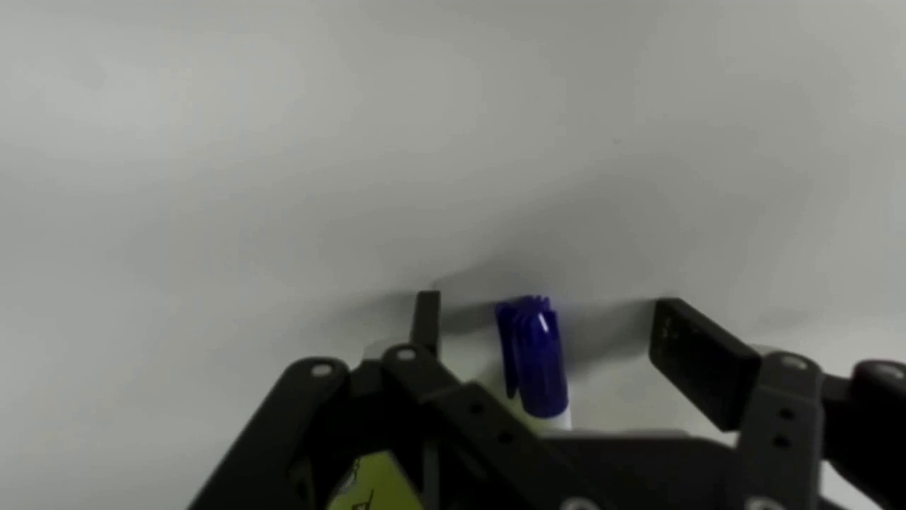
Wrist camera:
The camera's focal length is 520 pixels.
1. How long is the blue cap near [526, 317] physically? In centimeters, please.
4.1
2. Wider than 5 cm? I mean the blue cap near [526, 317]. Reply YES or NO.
NO
